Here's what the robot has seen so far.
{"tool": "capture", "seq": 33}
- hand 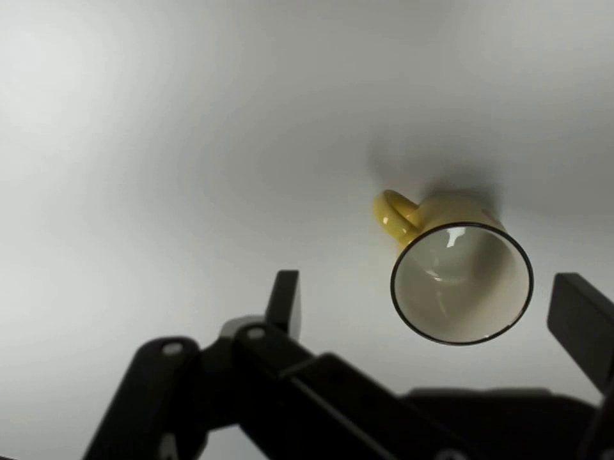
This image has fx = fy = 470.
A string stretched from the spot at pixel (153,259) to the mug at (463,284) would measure 28.9 centimetres.
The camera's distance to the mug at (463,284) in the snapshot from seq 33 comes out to 39.5 centimetres.
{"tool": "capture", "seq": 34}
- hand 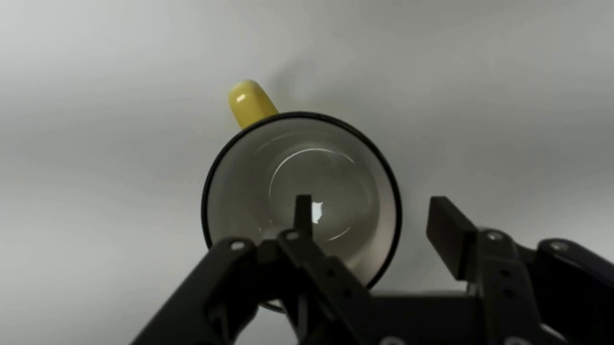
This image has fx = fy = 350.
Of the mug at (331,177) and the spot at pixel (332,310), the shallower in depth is the spot at pixel (332,310).
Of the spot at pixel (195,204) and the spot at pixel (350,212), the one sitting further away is the spot at pixel (195,204).
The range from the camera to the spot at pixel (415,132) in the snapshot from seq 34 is 23.7 centimetres.
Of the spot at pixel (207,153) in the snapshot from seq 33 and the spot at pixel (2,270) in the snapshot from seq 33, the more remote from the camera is the spot at pixel (2,270) in the snapshot from seq 33.
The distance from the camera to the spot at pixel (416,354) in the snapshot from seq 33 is 44.8 centimetres.
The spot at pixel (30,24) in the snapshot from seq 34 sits 27.3 centimetres from the camera.
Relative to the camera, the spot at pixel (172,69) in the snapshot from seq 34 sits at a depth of 25.8 centimetres.
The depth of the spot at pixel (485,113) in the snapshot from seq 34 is 23.0 centimetres.
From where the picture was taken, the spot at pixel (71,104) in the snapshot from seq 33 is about 41.0 centimetres away.
